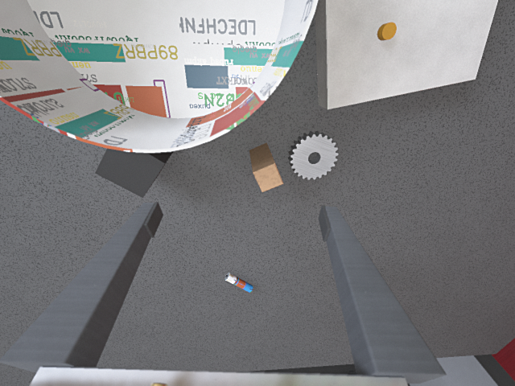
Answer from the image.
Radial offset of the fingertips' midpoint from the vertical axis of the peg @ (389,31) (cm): 14.5
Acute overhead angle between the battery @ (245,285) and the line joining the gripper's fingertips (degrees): 42
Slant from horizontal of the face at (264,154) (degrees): 90
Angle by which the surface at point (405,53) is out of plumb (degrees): 90
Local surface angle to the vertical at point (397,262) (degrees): 90
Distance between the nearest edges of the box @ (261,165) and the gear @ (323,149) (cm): 1.5
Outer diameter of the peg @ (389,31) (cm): 1.0
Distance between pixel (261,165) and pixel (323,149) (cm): 7.4
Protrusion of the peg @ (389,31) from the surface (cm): 0.7
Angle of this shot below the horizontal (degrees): 59
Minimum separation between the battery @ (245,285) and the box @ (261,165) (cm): 15.9
